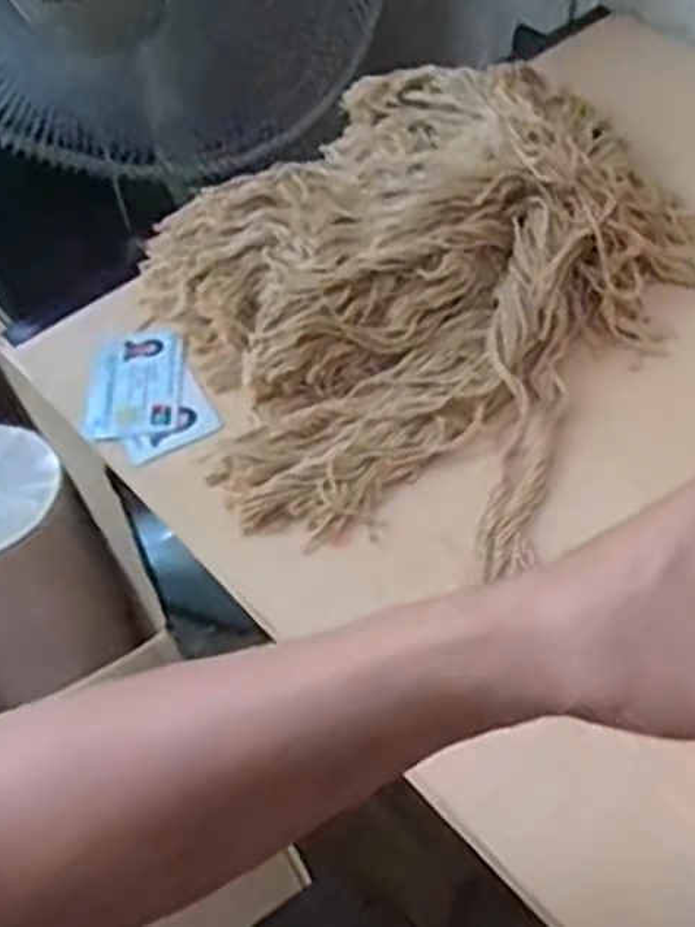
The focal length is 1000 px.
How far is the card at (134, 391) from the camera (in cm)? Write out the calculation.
Edges: (134, 333), (134, 437)
True size: about 6.3 cm
Size in pixels = 437 - 333 = 104 px
Distance = focal length * true size / size in pixels = 1000 * 6.3 / 104 = 60.6 cm
